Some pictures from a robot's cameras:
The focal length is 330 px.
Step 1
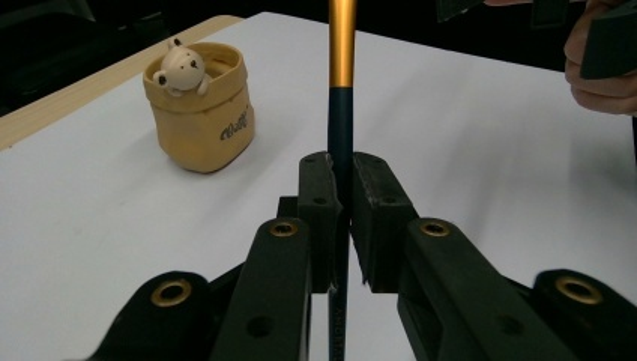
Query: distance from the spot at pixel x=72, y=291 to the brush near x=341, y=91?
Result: I get 8.7 in.
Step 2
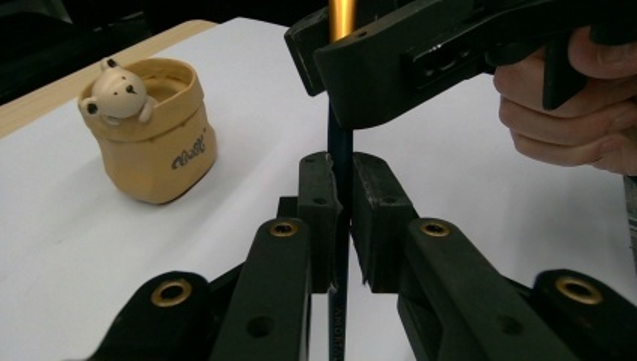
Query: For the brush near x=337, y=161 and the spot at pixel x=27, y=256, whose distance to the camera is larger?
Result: The farther one is the spot at pixel x=27, y=256.
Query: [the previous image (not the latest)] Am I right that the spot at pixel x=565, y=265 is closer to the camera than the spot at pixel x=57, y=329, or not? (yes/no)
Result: No.
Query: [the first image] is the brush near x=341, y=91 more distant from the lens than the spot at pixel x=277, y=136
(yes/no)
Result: No.
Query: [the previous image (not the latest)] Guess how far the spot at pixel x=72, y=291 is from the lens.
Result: Somewhere near 8.1 in.
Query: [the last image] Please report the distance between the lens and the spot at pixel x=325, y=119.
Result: Somewhere near 12.7 in.
